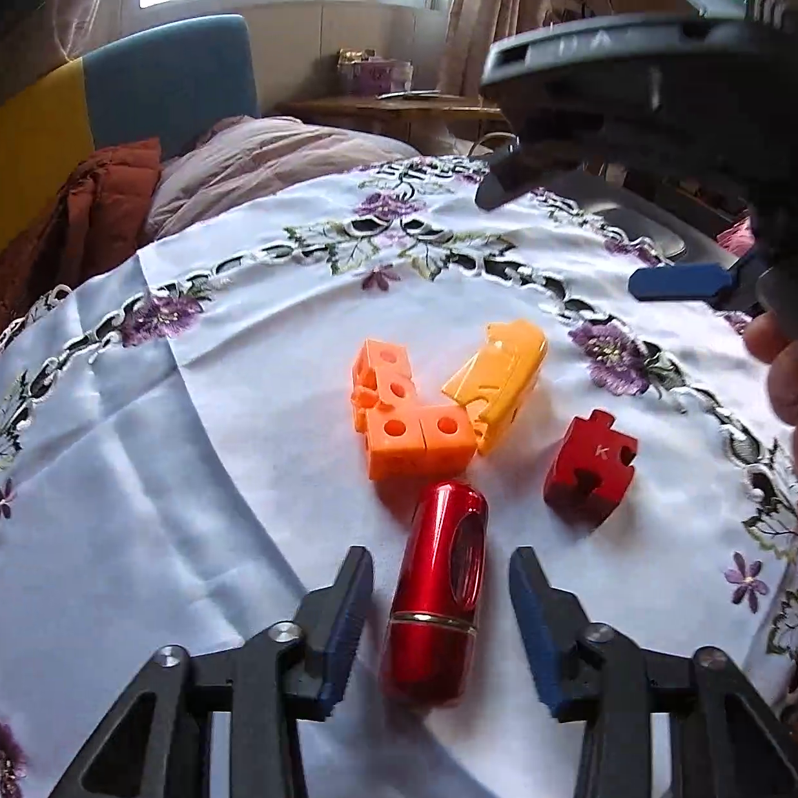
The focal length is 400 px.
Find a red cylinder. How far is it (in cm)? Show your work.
Location: (439, 591)
Opposite edges: (397, 585), (478, 600)
Apparent span = sqrt((478 - 397)**2 + (600 - 585)**2) = 82 px
Physical span ~ 2.4 cm
Depth = focal length * physical span / apparent span = 400 * 2.4 / 82 = 11.7 cm
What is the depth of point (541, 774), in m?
0.093
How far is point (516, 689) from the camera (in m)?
0.112
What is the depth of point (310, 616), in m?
0.083
